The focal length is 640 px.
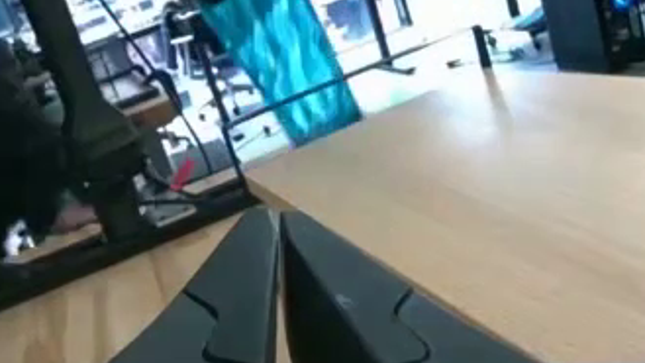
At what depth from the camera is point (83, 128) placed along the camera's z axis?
2.212 ft

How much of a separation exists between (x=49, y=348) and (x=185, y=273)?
14.9cm

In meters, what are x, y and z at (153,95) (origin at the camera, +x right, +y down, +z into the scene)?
(-0.507, -0.257, 1.855)

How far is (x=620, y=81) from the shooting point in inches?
14.56

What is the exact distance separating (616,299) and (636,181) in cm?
7.8

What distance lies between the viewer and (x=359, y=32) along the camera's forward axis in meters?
4.734

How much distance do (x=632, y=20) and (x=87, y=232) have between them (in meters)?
3.426

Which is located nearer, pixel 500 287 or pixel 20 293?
pixel 500 287

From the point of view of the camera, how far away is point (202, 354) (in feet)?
0.202

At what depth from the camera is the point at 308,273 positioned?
0.288ft

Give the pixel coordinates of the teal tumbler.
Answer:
[275,36]

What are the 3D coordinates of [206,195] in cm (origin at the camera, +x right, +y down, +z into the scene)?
(-14.9, 1.7, 80.6)

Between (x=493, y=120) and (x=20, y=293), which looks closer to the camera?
(x=493, y=120)

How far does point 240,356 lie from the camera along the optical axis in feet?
0.203

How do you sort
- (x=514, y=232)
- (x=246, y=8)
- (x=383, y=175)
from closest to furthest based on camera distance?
(x=514, y=232)
(x=383, y=175)
(x=246, y=8)

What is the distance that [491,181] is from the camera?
30.2 centimetres

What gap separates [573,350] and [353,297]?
13.1 cm

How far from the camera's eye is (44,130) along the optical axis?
2.539 feet
